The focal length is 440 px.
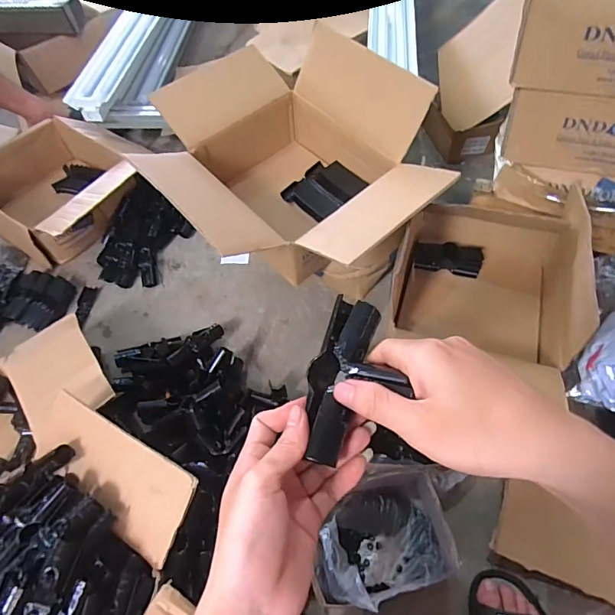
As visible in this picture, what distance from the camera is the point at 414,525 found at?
0.692 m

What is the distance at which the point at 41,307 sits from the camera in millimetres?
959

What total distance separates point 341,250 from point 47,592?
56.8cm

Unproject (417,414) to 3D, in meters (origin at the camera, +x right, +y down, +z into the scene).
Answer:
(0.067, 0.065, 0.267)

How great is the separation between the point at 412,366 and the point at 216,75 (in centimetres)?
78.9

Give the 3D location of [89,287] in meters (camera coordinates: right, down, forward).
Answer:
(-0.506, -0.045, 1.012)

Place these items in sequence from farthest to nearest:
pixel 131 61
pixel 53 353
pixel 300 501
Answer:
1. pixel 131 61
2. pixel 53 353
3. pixel 300 501

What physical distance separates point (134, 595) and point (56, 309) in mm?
638

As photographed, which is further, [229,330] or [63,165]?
[63,165]

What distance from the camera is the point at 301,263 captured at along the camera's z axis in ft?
2.570

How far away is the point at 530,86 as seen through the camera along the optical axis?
65.0 centimetres

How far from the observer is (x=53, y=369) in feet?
2.392

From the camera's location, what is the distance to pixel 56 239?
100.8 cm

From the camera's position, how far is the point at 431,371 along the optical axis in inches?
10.48

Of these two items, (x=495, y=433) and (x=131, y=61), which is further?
(x=131, y=61)

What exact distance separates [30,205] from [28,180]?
7.3 cm

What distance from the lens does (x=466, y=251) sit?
0.908 meters

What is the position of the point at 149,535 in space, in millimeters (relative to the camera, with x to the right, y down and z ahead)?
(-213, 307, 586)

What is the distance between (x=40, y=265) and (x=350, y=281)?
2.494ft

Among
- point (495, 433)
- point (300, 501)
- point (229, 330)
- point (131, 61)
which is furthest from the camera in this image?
point (131, 61)

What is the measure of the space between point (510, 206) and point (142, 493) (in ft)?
2.657

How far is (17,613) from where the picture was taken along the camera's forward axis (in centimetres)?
49.1

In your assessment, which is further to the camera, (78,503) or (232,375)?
(232,375)
